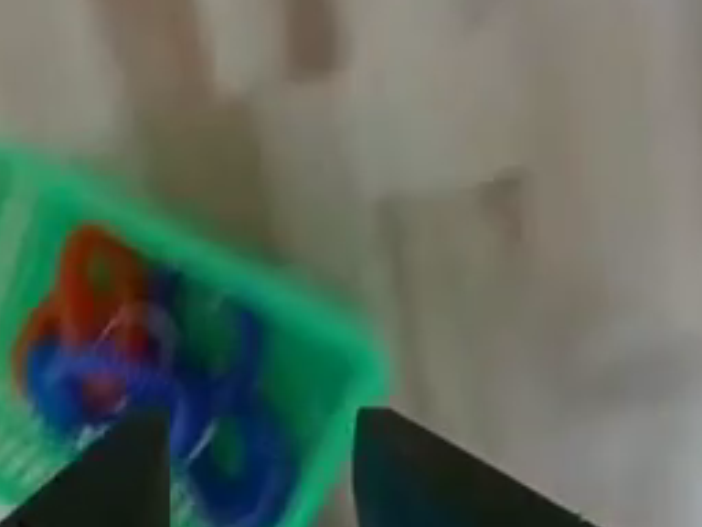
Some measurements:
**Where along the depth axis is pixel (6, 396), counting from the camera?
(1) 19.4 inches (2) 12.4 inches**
2

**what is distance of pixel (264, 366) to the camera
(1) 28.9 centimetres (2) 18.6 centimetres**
1

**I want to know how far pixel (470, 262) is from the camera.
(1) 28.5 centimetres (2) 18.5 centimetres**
1

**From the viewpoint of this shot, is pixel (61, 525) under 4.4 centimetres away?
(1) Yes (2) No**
2

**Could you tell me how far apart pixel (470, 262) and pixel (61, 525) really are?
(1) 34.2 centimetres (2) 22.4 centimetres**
2

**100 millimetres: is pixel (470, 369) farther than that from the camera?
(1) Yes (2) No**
1

